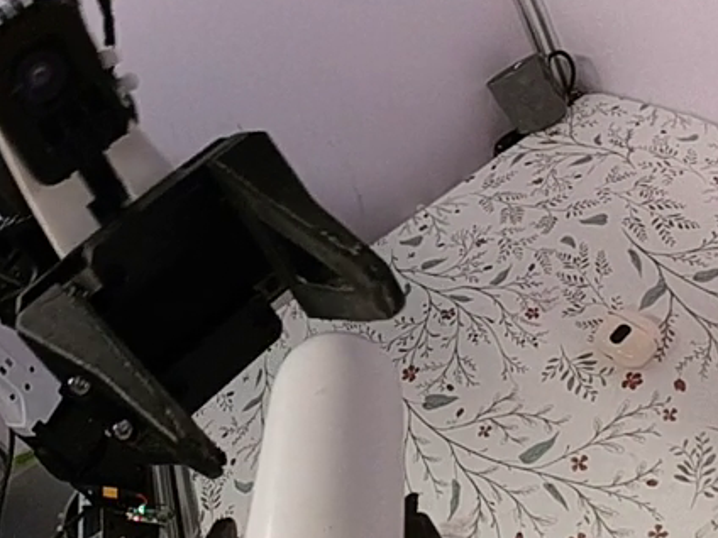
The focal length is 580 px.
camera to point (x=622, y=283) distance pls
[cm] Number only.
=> 48.7
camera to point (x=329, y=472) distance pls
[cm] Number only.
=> 7.8
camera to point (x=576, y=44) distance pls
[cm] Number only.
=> 73.3
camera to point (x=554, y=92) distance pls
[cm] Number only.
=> 73.0
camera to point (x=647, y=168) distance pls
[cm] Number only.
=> 58.2
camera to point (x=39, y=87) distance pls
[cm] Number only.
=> 13.4
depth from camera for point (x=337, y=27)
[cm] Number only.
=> 68.0
